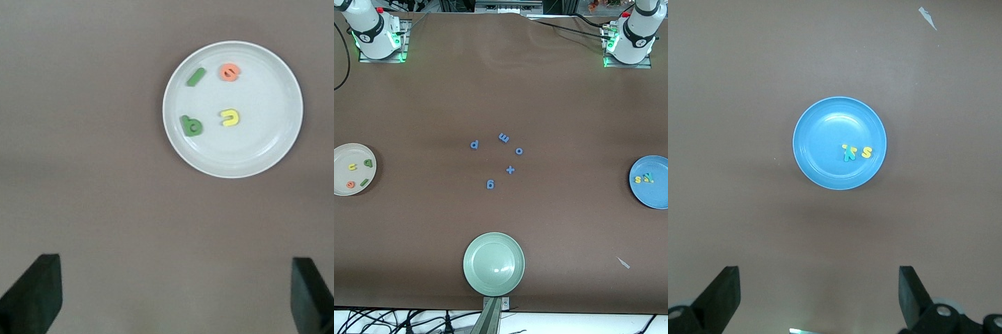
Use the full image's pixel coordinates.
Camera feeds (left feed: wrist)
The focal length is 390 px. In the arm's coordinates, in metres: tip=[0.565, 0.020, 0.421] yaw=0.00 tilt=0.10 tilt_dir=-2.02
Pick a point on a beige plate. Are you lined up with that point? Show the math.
Beige plate: at (269, 106)
Going straight down, the gripper lands at: (207, 105)
Gap right in the picture ≈ 0.090 m
Gap up in the picture ≈ -0.003 m
Picture right, in the arm's axes = (cos(yaw), sin(yaw)) = (cos(0.00), sin(0.00)) = (1.000, 0.000)
Picture up, in the arm's axes = (-sin(yaw), cos(yaw)) = (0.000, 1.000)
Move = gap right * picture right + gap up * picture up = 0.090 * (1.000, 0.000) + (-0.003) * (0.000, 1.000) = (0.090, -0.003) m
New position = tip + move = (0.565, 0.020) + (0.090, -0.003) = (0.655, 0.017) m
Length of the move = sqrt(0.090^2 + (-0.003)^2) = 0.090 m
Lined up (within 0.02 m)? 0.090 >= 0.02, so no
